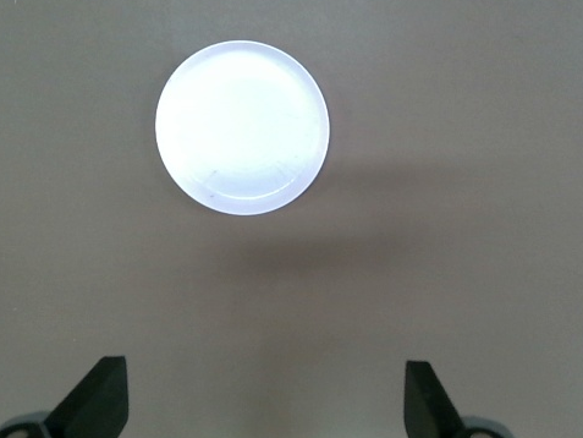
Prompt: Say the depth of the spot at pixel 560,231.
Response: 21.8 inches

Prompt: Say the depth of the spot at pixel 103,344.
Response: 23.2 inches

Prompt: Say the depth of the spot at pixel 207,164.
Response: 20.6 inches

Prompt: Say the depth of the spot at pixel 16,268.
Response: 22.0 inches

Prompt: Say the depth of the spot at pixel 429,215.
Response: 21.5 inches

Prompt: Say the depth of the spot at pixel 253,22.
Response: 19.2 inches

